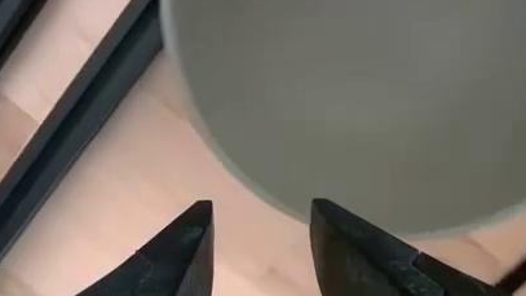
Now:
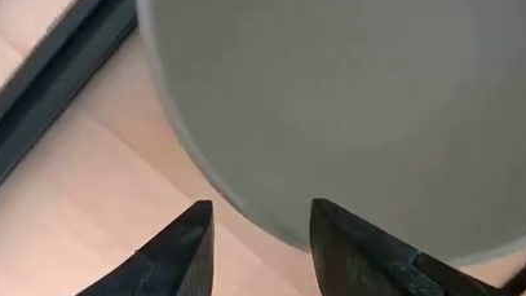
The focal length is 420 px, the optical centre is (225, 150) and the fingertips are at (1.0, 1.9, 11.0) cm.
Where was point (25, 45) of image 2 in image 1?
[94, 37]
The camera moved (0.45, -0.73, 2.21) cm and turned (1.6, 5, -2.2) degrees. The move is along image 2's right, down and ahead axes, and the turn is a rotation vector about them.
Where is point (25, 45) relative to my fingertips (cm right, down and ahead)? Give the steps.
Same point in image 1: (94, 37)
Lens distortion: small
Without the rotation = (94, 37) rotated by (-1.6, -5, 2.2) degrees = (58, 40)
Disparity in x = 58 - 25 = 33 px
Pixels from centre = 58 - 225 = -167 px
Depth = (focal length * move right - pixels from centre * move ahead) / disparity = (420 * 0.45 - (-167) * 2.21) / 33 = (189 - (-369.07)) / 33 = 558.07 / 33 = 16.9 cm
Right of the camera = (x - centre x) * depth / focal length = (25 - 225) * 16.9 / 420 = -8.0 cm
Down from the camera = (y - centre y) * depth / focal length = (45 - 150) * 16.9 / 420 = -4.2 cm
Offset = (right, down, depth) - fingertips = (-8.0, -4.2, 16.9) - (1.0, 1.9, 11.0) = (-9.0, -6.1, 5.9) cm
Between the fingers? no
